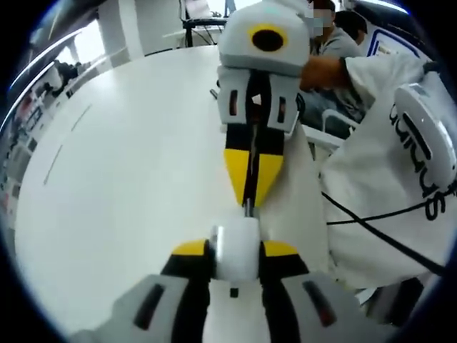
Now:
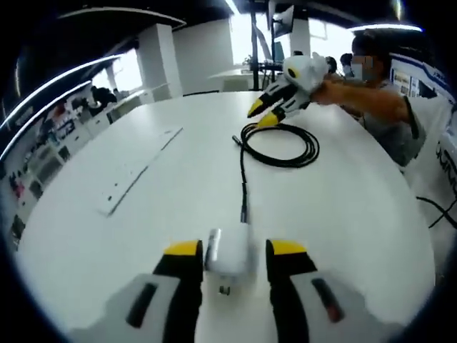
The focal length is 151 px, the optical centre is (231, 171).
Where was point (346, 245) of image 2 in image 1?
[119, 198]
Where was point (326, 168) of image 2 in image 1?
[153, 122]
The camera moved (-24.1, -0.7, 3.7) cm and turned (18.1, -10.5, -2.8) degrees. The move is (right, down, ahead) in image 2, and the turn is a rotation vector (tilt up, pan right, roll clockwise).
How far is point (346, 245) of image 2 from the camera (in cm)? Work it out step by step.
Same point in image 1: (119, 198)
Lens distortion: too large to triangulate
Depth by eye ≈ 11.6 cm
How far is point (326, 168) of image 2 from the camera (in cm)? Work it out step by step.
Same point in image 1: (153, 122)
Lens distortion: too large to triangulate
Depth by eye ≈ 21.5 cm
